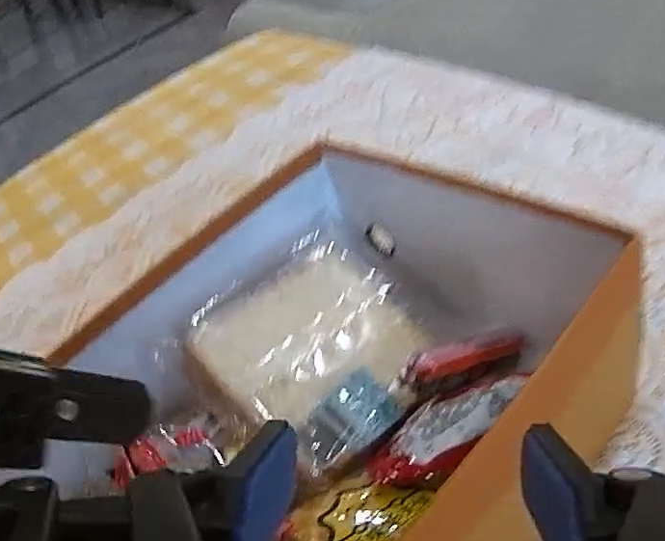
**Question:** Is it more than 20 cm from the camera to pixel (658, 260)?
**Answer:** yes

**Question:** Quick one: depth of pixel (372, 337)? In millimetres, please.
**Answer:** roughly 394 mm

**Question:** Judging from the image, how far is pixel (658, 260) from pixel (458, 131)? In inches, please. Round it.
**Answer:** roughly 9 in

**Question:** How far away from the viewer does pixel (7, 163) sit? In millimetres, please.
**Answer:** roughly 1958 mm

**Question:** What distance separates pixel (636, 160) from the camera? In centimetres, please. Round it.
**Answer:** roughly 53 cm

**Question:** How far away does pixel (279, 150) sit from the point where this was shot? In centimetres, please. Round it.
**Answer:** roughly 67 cm

